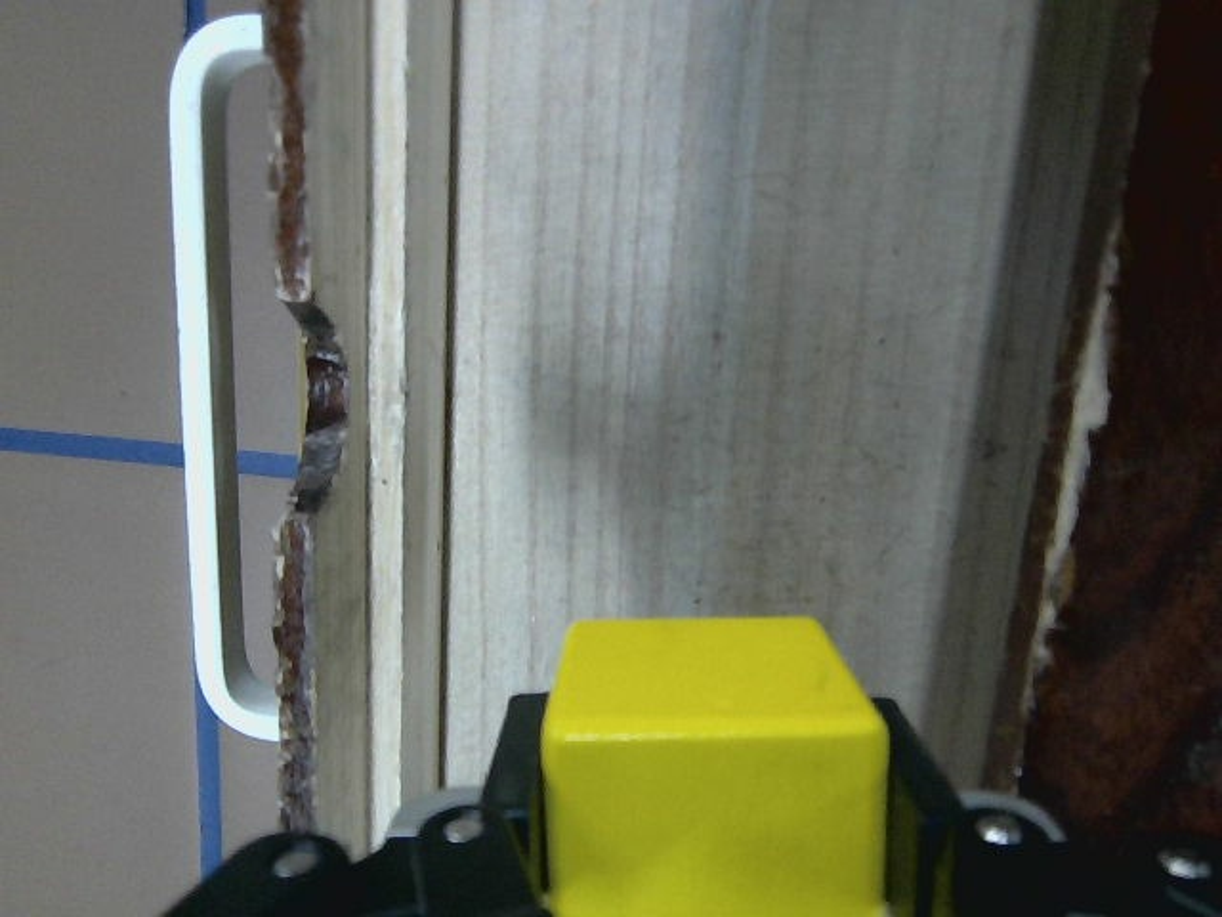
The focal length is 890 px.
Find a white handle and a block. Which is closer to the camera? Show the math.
White handle: pixel (226, 46), depth: about 18.7 cm
Block: pixel (715, 746), depth: about 13.0 cm
Depths: 13.0 < 18.7
Answer: block
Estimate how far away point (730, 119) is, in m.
0.222
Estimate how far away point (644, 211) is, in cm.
22.8
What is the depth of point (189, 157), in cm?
19.1
